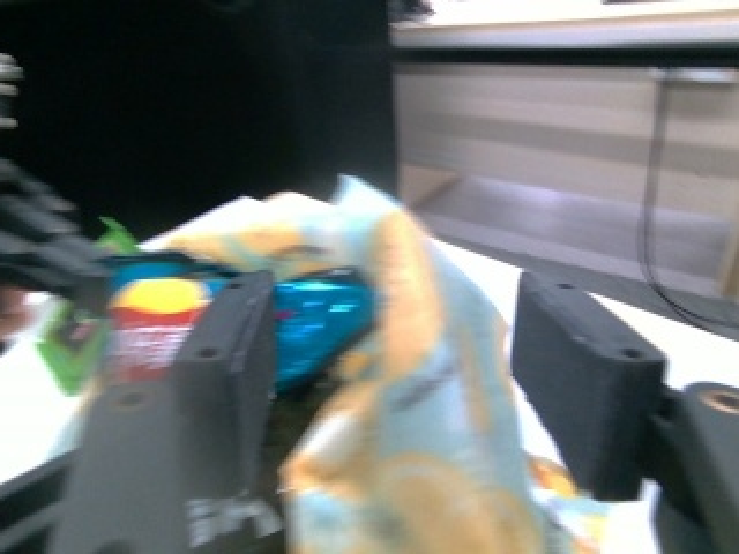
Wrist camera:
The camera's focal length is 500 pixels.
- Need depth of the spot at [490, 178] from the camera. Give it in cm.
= 169.9
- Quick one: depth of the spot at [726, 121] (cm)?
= 119.4
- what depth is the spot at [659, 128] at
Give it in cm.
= 128.0
